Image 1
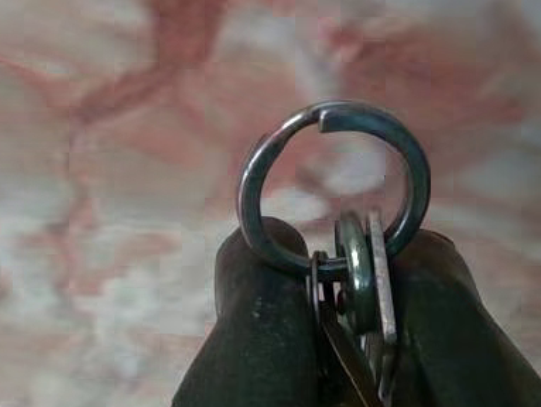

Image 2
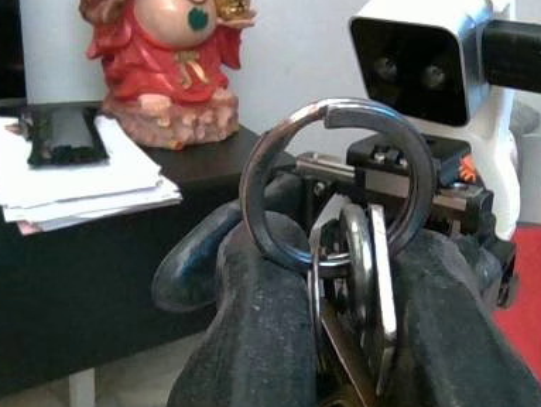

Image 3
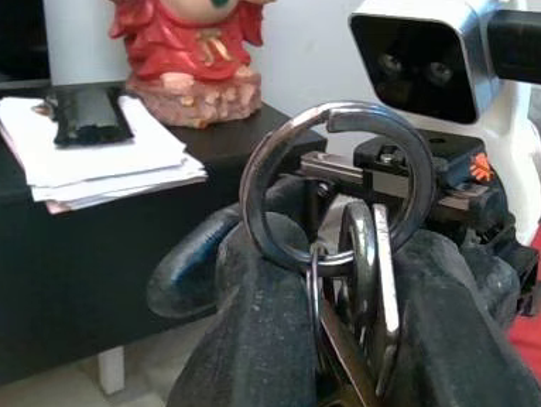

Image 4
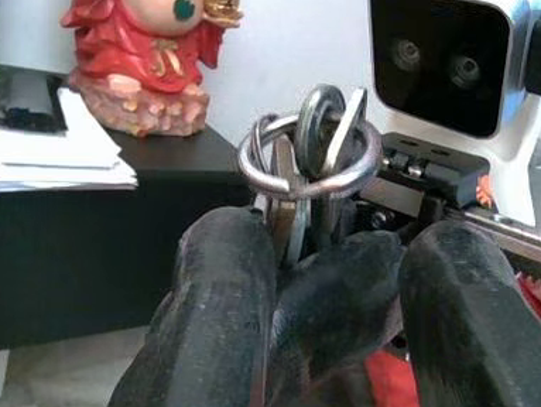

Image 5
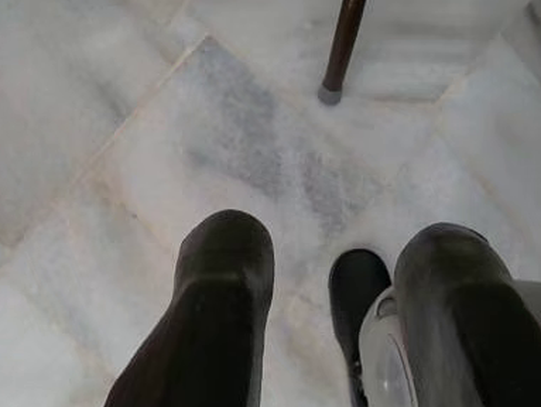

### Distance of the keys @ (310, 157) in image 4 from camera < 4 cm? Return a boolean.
false

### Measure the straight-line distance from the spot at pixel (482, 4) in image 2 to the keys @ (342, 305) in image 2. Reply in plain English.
About 11.7 cm, straight-line.

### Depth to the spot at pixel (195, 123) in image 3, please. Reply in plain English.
Its depth is about 98.1 cm.

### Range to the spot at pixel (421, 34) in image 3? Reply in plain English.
The depth is 15.8 cm.

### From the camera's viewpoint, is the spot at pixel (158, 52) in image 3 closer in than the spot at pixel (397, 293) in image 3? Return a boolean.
false

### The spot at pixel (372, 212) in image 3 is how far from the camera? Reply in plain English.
About 9.1 cm.

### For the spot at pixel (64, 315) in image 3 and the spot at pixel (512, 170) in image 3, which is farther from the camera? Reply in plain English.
I think the spot at pixel (64, 315) in image 3.

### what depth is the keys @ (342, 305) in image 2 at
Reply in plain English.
8.5 cm, roughly.

